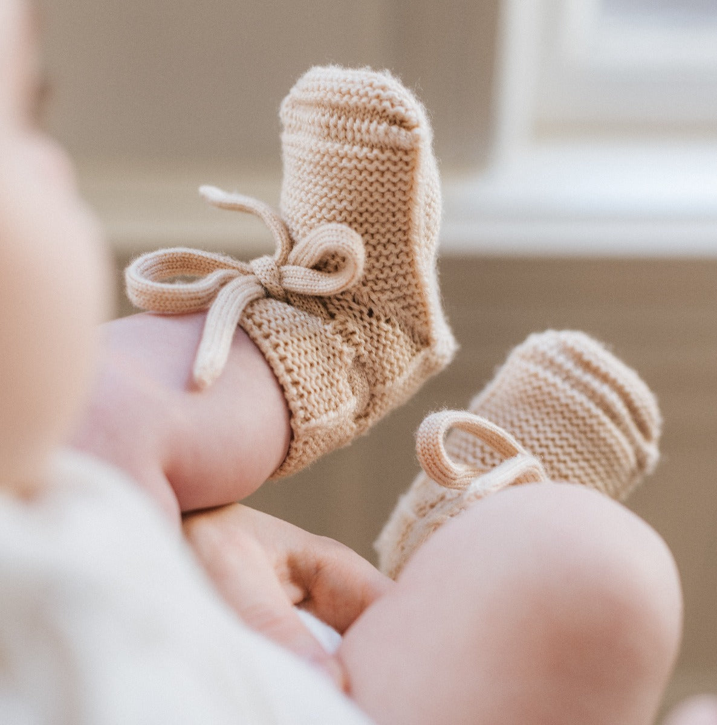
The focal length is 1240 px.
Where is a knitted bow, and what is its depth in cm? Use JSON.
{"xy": [242, 278], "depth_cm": 34.6}
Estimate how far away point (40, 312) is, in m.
0.22
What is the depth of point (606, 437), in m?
0.38
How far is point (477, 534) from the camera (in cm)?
29.2
